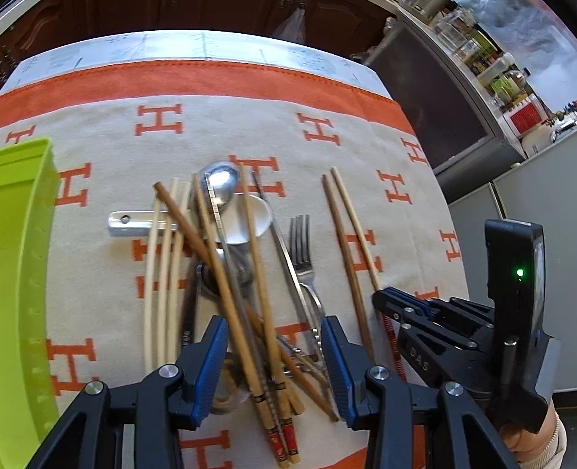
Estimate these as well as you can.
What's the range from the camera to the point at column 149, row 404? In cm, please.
5.5 cm
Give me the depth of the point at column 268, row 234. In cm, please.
21.4 cm
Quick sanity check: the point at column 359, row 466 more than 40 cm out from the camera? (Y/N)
N
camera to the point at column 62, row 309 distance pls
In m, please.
0.131 m
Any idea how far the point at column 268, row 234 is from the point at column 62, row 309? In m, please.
0.180 m
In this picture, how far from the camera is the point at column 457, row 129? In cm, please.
56.9 cm
